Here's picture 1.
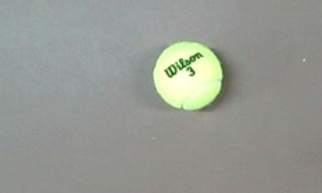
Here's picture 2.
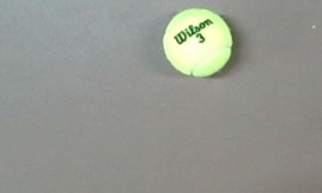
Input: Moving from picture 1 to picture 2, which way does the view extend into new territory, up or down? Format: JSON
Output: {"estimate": "down"}
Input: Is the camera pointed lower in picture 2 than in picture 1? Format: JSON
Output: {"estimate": "yes"}
